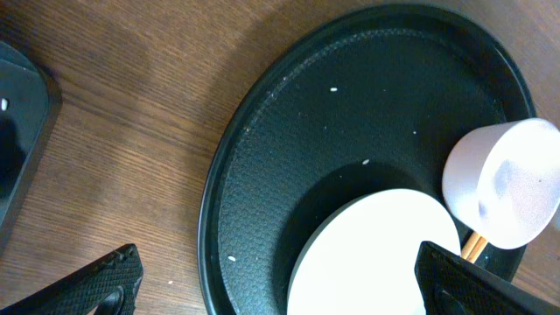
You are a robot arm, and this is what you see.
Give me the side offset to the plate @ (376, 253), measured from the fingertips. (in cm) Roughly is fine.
right: 9
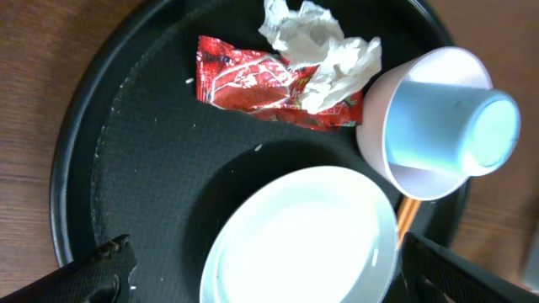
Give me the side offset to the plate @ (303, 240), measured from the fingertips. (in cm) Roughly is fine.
right: 3
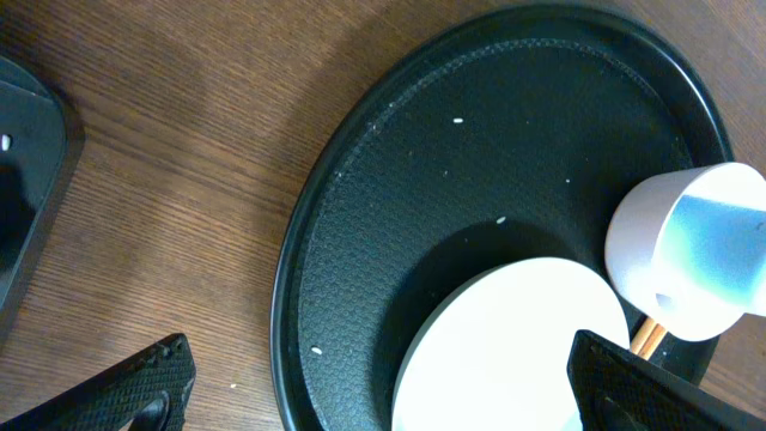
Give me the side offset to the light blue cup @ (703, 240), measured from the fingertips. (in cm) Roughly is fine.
right: 19
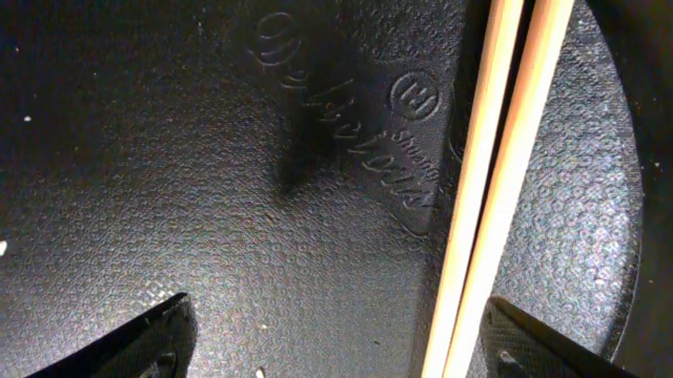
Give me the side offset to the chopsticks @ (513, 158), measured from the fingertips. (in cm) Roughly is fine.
right: 5
